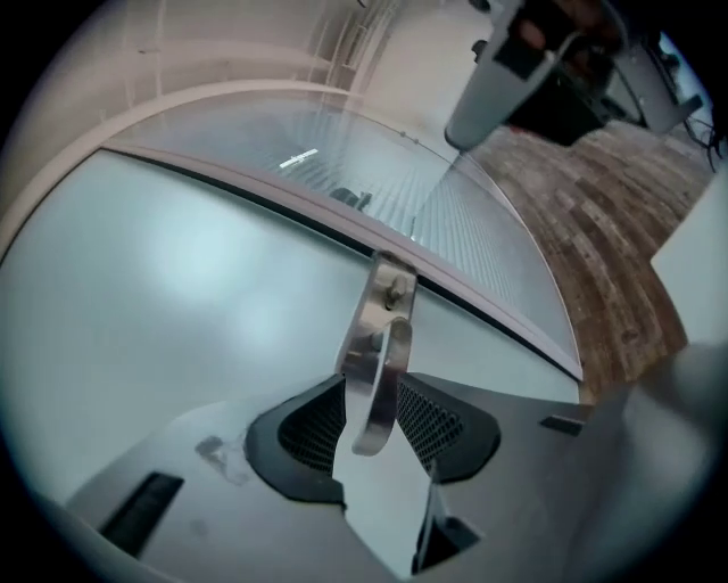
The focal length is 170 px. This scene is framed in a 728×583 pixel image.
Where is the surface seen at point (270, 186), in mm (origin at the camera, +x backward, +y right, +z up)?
(-249, -168, 181)

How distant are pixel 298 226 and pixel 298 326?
16.3 centimetres

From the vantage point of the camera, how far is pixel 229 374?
137mm

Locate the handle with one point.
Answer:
[381, 358]

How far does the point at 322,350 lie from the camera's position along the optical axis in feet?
0.610

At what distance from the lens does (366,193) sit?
35.7 centimetres

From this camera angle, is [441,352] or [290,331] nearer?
[290,331]

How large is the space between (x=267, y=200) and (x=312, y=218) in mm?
86

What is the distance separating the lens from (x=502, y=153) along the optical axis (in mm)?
1561

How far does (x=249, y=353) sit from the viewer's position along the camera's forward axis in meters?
0.155

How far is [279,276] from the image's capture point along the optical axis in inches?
8.13

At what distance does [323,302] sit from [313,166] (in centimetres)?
33.3

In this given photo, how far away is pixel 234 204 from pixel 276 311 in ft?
0.700

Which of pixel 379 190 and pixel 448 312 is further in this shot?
pixel 379 190

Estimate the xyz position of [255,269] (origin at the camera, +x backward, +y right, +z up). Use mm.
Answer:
(-199, -144, 27)

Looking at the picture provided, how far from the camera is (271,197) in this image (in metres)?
0.244

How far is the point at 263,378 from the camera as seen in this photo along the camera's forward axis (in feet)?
0.489

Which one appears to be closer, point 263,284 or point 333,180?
point 263,284
